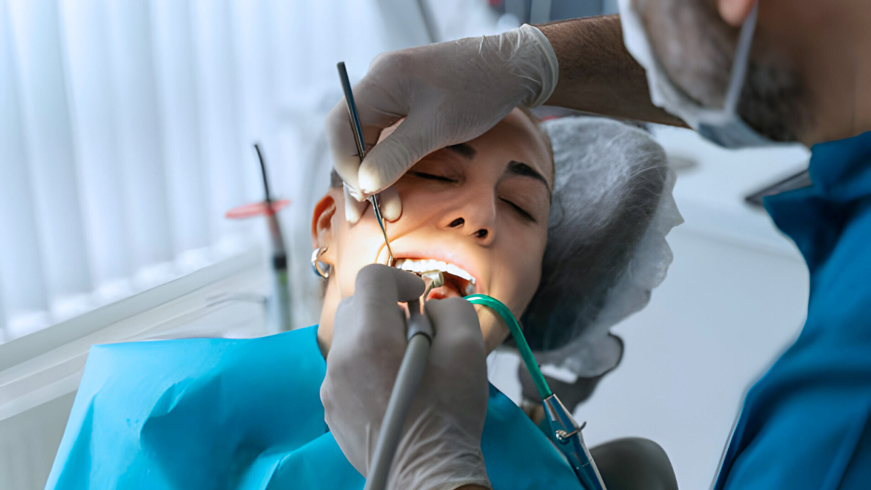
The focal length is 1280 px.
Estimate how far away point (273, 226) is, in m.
0.855
